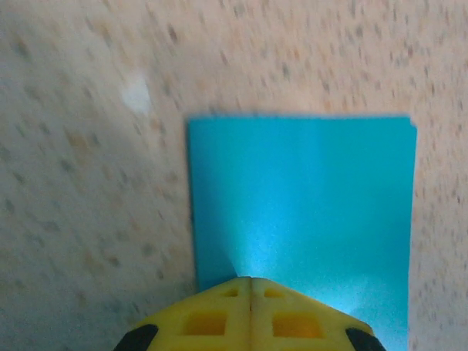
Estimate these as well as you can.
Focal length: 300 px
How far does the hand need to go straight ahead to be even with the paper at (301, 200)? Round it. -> 1 inch
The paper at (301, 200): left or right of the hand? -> right
